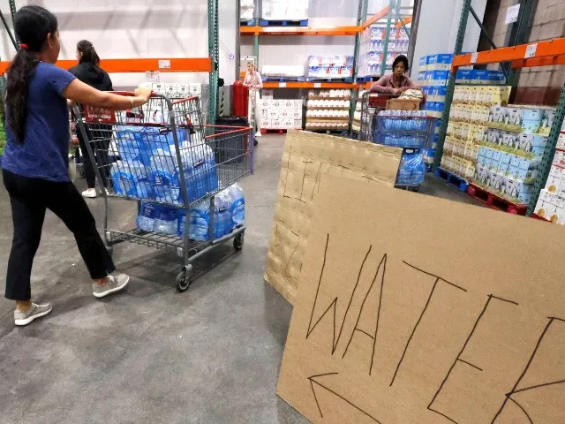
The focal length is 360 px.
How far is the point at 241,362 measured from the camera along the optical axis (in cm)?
186

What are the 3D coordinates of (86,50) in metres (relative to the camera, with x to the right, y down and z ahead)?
(-2.09, -1.73, 3.82)

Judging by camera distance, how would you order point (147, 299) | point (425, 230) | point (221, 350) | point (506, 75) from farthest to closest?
point (506, 75), point (147, 299), point (221, 350), point (425, 230)

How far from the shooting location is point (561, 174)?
10.8ft

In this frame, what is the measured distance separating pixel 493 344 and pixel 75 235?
2.20m

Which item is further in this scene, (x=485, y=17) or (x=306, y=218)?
(x=485, y=17)

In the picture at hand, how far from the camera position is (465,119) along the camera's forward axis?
5.14 meters

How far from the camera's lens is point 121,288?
248 cm

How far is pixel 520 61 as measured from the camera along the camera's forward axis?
4807 millimetres

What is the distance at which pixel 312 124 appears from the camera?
9.40 metres

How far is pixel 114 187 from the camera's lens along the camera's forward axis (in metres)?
2.61

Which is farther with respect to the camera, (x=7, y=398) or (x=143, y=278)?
(x=143, y=278)

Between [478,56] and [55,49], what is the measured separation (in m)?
4.78

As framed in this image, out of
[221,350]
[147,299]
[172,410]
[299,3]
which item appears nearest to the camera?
[172,410]

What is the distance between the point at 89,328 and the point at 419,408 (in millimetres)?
1870

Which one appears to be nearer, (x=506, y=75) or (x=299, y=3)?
(x=506, y=75)

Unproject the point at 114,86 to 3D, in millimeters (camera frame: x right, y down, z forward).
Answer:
(-3686, -2759, 7811)

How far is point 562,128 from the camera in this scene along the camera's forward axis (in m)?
3.45

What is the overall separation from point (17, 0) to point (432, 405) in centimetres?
962

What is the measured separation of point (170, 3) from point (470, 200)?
22.6ft

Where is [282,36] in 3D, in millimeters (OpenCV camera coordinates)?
(-9, -4793, 9726)

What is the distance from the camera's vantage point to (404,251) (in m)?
1.18

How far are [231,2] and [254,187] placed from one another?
4.99 meters
